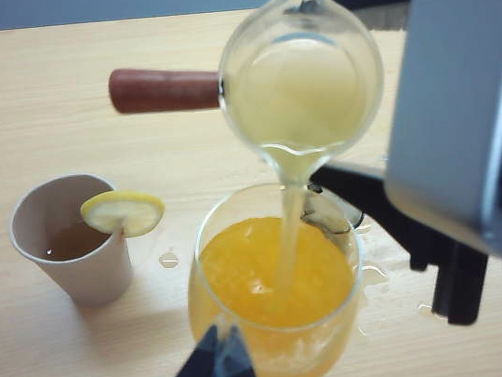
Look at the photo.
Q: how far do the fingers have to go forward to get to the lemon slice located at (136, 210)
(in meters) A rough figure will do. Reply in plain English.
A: Moving straight along its axis, the tool tip reaches the level of the lemon slice located at (136, 210) after 0.17 meters.
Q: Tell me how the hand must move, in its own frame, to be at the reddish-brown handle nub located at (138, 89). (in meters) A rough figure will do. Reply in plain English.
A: In the end effector's own frame, reaching the reddish-brown handle nub located at (138, 89) takes a move of 0.04 meters to the left, 0.03 meters up and 0.10 meters forward.
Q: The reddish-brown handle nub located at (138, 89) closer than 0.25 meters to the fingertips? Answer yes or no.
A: yes
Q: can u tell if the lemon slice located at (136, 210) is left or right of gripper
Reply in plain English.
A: Measured against the claw, the lemon slice located at (136, 210) lies left.
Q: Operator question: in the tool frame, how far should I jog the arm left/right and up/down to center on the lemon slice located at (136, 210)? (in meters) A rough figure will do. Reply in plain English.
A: In the gripper's own frame, pointing the fingers straight at the lemon slice located at (136, 210) calls for a shift of 0.08 meters to the left and 0.08 meters down.
